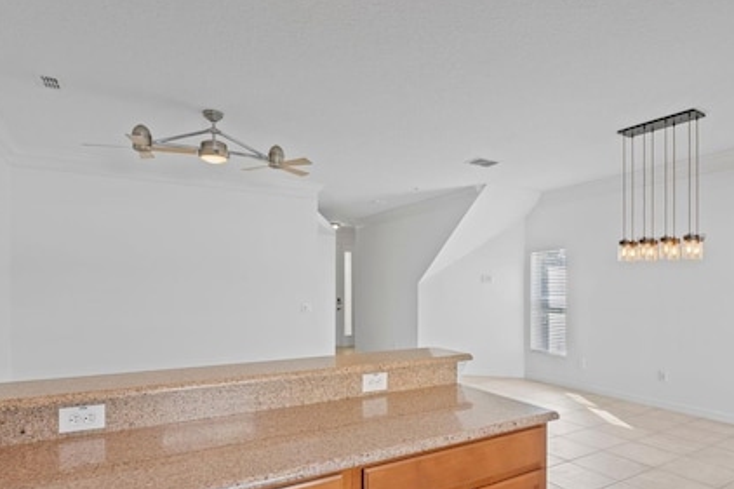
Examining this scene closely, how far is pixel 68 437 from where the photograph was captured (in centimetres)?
157

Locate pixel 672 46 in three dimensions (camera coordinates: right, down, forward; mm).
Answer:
(1739, -1116, 2691)

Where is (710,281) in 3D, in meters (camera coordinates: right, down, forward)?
(3.61, 0.38, 4.70)

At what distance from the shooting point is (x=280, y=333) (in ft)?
20.6

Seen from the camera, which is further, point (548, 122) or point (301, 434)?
point (548, 122)

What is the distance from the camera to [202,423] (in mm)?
1707

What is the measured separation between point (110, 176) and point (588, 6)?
4.98 m

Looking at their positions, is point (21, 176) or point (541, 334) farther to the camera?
point (541, 334)

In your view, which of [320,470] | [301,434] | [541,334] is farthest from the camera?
[541,334]

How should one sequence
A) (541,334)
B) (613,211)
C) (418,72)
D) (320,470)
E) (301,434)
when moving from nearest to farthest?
(320,470), (301,434), (418,72), (613,211), (541,334)

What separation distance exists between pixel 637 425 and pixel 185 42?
500cm

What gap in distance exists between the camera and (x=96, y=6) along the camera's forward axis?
8.46ft

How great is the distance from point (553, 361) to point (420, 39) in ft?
17.1

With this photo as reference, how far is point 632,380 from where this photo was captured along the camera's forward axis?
211 inches

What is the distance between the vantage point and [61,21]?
8.95 feet

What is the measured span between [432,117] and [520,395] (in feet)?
12.2

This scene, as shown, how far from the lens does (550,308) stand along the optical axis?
6.61 metres

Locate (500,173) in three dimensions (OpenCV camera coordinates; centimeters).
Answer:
(161, -83, 569)

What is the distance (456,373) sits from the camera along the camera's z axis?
232cm

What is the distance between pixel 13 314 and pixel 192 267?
1719 millimetres

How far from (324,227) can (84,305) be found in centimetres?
365

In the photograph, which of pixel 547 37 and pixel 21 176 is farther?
pixel 21 176

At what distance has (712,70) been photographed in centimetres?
296
